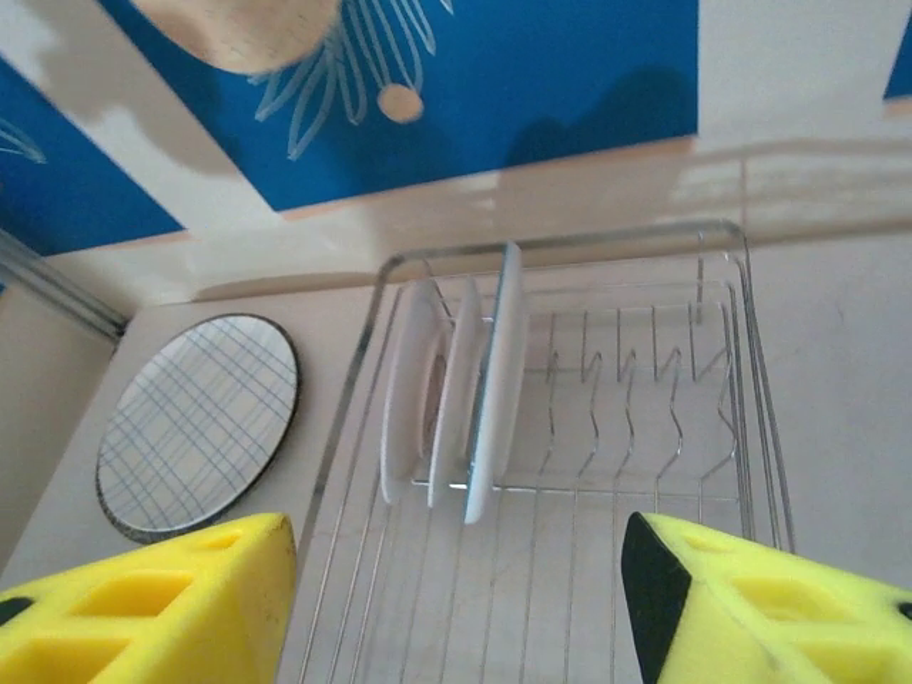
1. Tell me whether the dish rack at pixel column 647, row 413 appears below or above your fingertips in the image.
above
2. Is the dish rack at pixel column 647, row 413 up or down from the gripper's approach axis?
down
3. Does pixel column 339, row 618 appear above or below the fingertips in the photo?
below
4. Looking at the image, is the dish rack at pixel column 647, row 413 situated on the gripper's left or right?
right
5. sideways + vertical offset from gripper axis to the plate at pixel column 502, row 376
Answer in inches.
right by 0.9, down by 3.4
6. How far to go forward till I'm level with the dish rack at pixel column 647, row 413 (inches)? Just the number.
12.9
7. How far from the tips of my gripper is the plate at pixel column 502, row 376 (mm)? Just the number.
223
